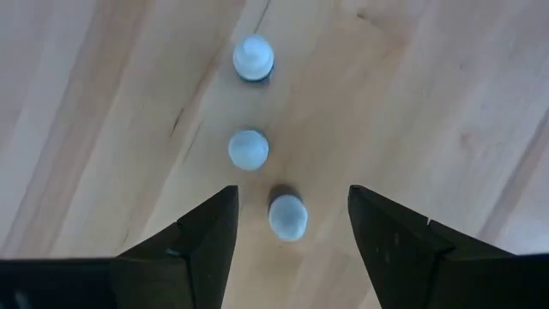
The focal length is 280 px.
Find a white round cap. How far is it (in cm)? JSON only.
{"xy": [252, 54], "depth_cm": 11.0}
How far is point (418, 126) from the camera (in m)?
0.154
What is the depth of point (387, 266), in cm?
8.2
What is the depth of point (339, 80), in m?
0.152
